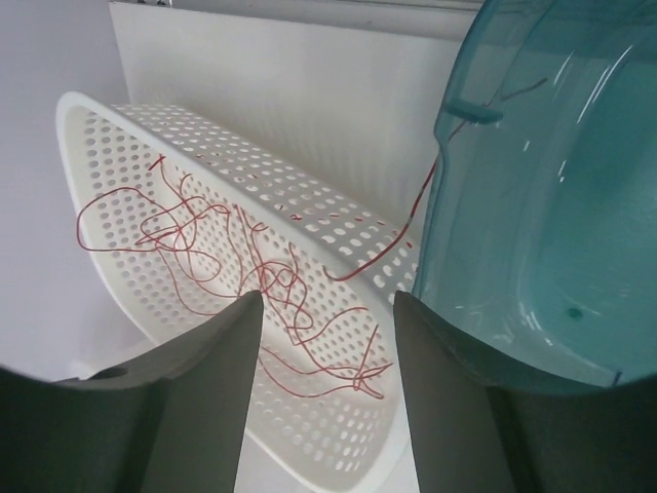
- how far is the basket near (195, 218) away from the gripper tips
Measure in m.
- Looks like 0.295 m.
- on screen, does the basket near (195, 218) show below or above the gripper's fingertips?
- The basket near (195, 218) appears above the gripper's fingertips in the picture.
